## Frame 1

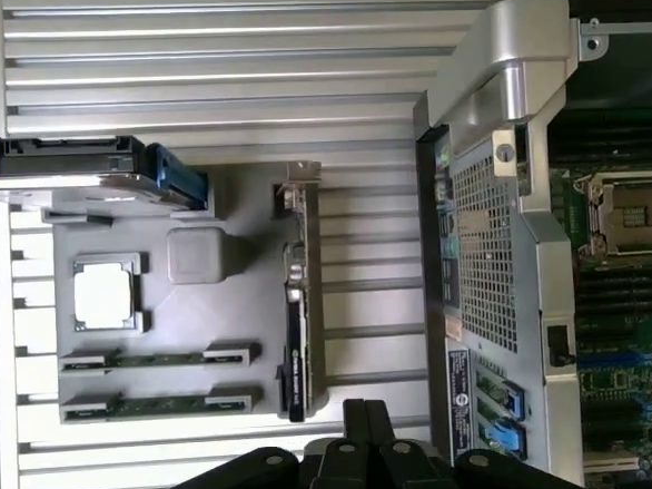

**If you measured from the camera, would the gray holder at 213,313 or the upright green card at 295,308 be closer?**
upright green card

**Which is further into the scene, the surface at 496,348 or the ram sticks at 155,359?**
ram sticks at 155,359

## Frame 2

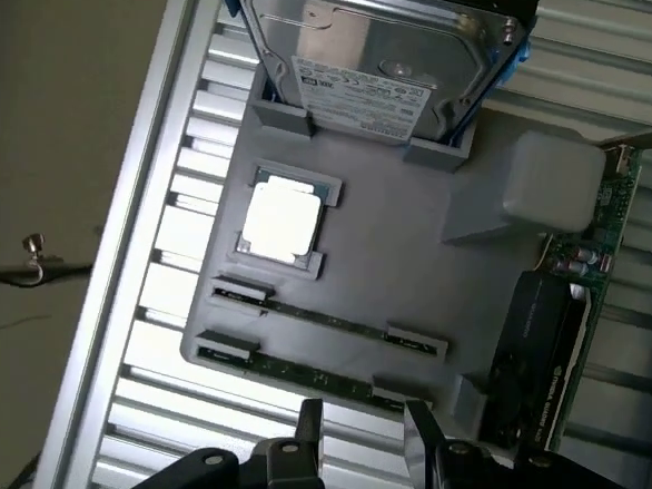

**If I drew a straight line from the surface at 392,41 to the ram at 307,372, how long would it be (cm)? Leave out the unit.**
19.1

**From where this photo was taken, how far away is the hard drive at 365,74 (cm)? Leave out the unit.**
18.7

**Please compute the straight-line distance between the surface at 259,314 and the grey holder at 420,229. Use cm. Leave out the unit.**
11.3

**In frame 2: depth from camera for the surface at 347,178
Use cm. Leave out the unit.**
28.2

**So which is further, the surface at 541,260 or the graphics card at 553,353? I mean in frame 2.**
surface at 541,260

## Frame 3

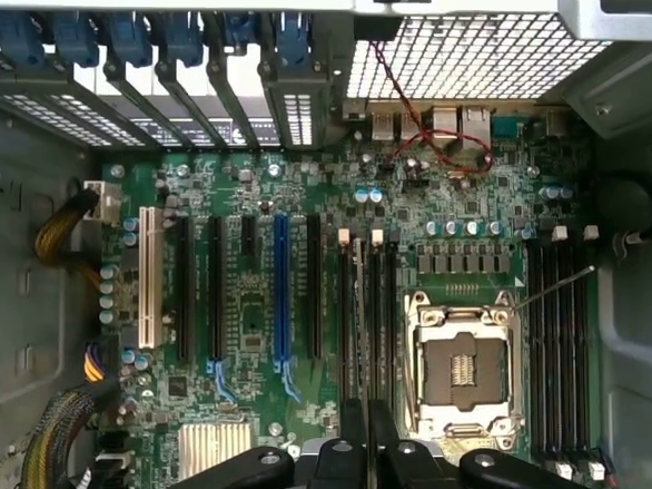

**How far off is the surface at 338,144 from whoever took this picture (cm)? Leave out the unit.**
28.5

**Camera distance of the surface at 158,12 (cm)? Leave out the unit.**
13.5

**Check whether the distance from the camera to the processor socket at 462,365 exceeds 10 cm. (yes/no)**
Yes

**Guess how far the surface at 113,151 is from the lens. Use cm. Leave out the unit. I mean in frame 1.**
21.7

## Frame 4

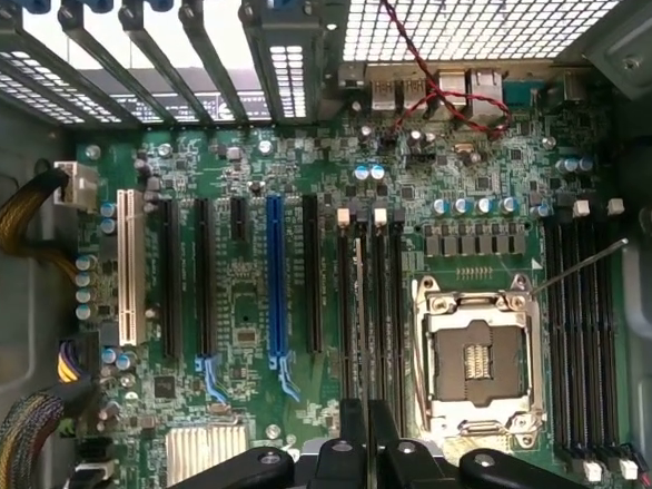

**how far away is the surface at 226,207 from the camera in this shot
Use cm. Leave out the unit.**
25.6

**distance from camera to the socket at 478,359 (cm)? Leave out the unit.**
25.4

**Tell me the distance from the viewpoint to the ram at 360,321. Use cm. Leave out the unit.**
25.2

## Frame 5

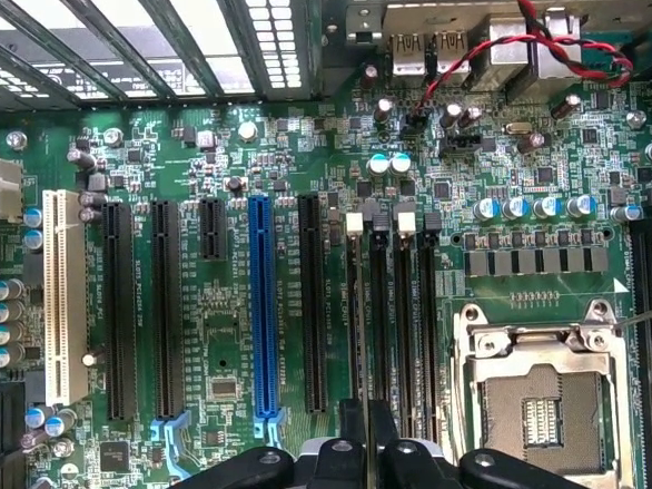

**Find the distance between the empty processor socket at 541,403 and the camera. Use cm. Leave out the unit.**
18.3

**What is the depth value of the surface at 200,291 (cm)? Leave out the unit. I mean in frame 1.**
36.3

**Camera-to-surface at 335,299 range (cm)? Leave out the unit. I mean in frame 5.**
18.6

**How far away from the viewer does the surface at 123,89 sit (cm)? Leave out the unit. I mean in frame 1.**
37.1

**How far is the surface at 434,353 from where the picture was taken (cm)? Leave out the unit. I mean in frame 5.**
18.1

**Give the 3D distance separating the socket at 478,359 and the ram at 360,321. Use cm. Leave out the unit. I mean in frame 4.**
7.3

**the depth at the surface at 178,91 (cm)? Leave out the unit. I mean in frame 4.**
20.8

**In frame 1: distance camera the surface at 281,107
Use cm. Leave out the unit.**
37.5

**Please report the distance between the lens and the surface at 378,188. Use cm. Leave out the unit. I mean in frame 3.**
28.4

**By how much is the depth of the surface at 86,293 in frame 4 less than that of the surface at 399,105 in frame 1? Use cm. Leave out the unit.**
13.3

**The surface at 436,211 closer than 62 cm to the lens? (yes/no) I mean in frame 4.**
Yes

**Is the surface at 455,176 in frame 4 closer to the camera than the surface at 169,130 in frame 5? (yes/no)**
No

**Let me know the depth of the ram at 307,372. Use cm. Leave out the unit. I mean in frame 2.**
26.8

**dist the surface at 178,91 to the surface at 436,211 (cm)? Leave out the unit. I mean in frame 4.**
15.0

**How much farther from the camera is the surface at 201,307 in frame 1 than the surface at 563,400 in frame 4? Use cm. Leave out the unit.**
10.9

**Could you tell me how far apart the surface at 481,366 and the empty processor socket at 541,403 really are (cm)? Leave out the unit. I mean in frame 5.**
3.1

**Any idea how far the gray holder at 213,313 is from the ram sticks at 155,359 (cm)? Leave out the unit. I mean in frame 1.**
5.7

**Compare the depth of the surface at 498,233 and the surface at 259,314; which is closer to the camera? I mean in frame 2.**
surface at 498,233

